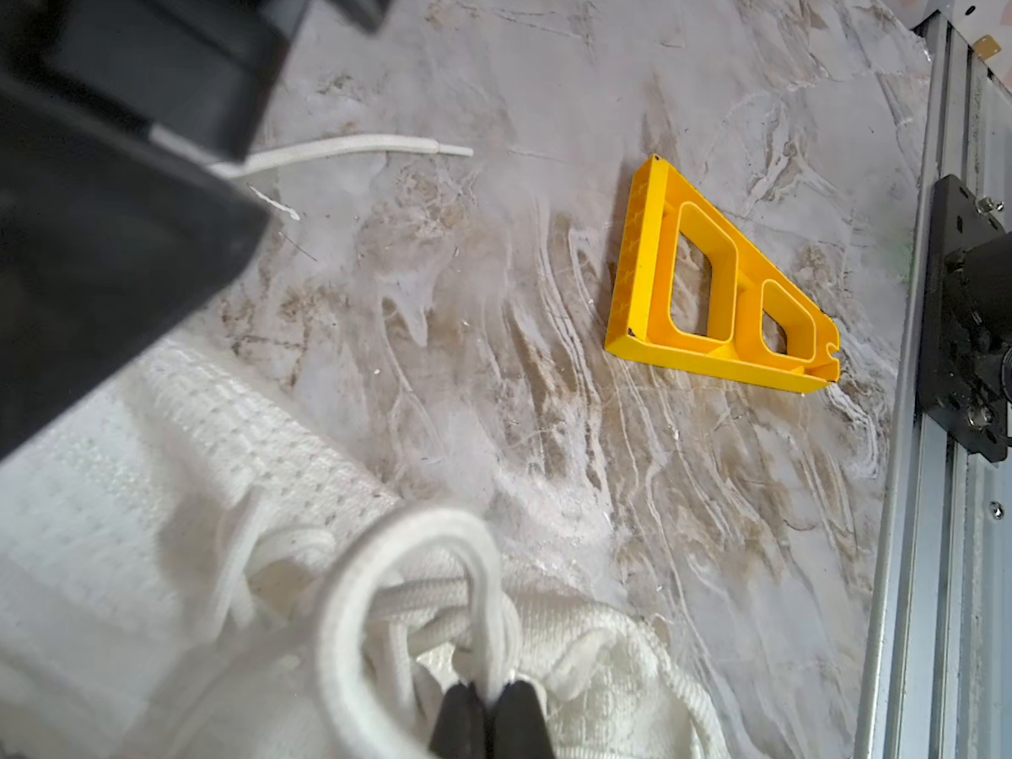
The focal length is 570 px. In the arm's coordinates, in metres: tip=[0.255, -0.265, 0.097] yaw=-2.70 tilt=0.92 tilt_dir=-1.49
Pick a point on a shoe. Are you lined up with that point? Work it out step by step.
Shoe: pixel (176, 604)
Going straight down, the gripper lands at: (443, 698)
Error right in the image: about -0.052 m
Error up in the image: about 0.017 m
Image right, in the arm's axes = (cos(yaw), sin(yaw)) = (cos(-2.70), sin(-2.70)) = (-0.904, -0.427)
Image up, in the arm's axes = (-sin(yaw), cos(yaw)) = (0.427, -0.904)
Move = error right * image right + error up * image up = -0.052 * (-0.904, -0.427) + 0.017 * (0.427, -0.904) = (0.054, 0.007) m
Target = tip + move = (0.255, -0.265) + (0.054, 0.007) = (0.309, -0.258) m
Distance to move = sqrt(0.054^2 + 0.007^2) = 0.054 m
Lined up (within 0.02 m)? 0.054 >= 0.02, so no
